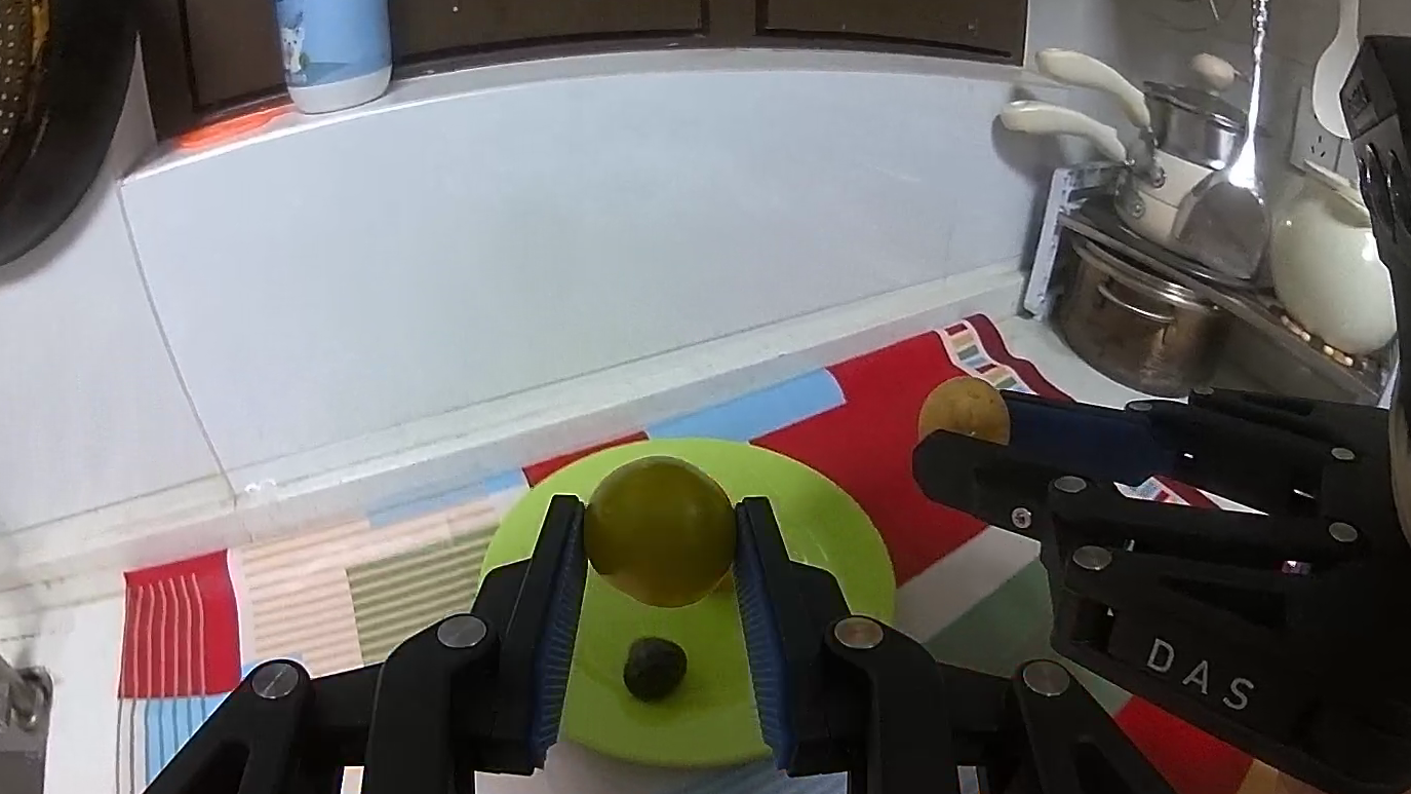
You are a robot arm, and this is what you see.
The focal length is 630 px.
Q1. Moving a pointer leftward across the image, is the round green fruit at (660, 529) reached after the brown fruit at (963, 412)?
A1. yes

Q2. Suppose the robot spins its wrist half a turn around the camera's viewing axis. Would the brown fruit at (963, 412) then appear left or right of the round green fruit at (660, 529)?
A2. left

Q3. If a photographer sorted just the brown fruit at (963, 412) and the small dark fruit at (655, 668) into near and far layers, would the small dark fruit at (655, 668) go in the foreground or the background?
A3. the background

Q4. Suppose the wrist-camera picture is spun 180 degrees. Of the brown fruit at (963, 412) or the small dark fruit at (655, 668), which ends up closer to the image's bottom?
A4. the brown fruit

